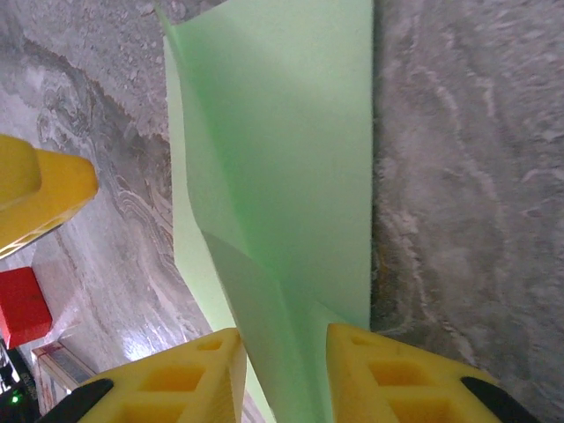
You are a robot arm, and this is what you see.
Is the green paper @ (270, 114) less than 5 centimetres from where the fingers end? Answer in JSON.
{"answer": false}
